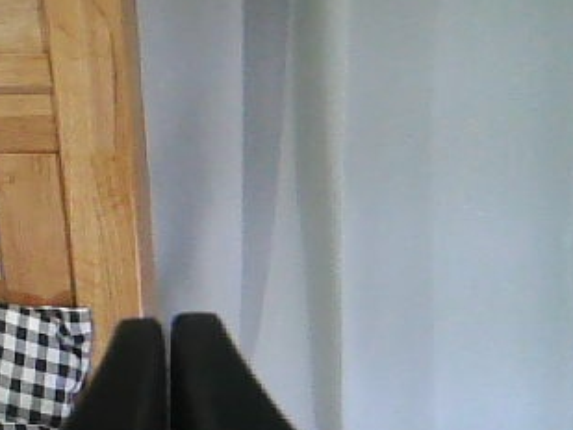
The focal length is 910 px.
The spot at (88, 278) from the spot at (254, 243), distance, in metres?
Estimated: 0.178 m.

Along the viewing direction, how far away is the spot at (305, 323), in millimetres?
It's about 865 mm away.

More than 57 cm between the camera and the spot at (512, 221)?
yes

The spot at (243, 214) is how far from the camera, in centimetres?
Roughly 86.2 cm.

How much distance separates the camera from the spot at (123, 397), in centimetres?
9.4 cm or so.

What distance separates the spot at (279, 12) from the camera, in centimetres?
Roughly 79.9 cm from the viewpoint.

